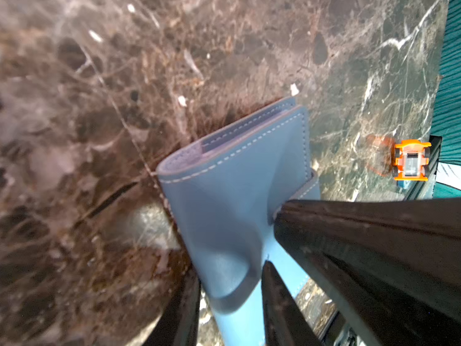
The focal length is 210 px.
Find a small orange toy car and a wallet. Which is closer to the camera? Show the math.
Small orange toy car: at (411, 151), depth ≈ 22.4 cm
Wallet: at (248, 186), depth ≈ 7.9 cm
Compare the depths: 7.9 < 22.4
Answer: wallet
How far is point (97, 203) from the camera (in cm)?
6.7
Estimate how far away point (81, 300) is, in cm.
7.0
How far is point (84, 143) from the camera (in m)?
0.062
